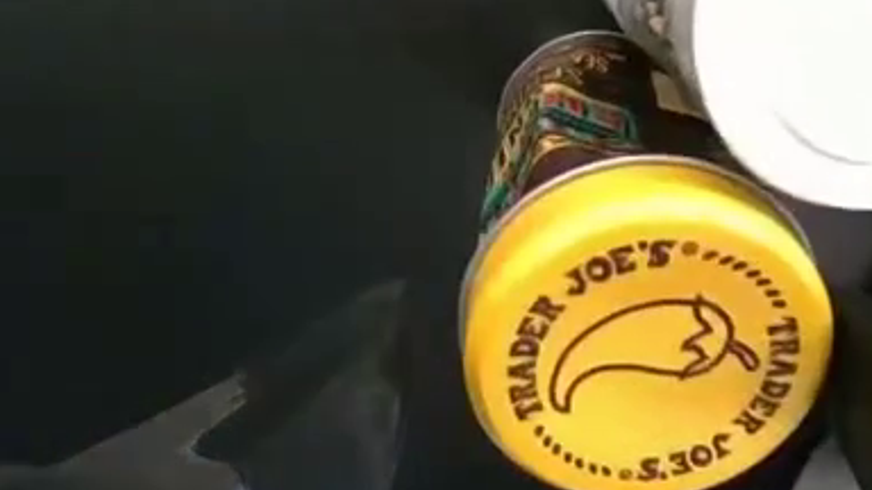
the yellow cap seen at (646, 307) width: 4.6 cm
